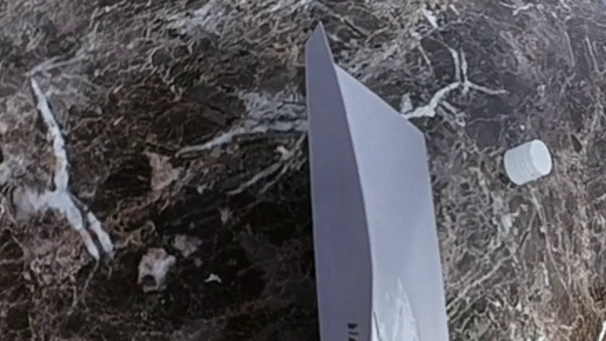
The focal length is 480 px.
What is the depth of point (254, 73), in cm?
20.6
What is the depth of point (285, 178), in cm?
19.8
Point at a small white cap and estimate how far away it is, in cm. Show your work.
Location: (526, 162)
Endpoints: (521, 146), (534, 178)
Size in the image = sqrt((534 - 521)^2 + (178 - 146)^2) = 35 px
True size ≈ 2.2 cm
Depth = focal length * true size / size in the image = 480 * 2.2 / 35 = 30.2 cm
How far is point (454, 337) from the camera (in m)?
0.223
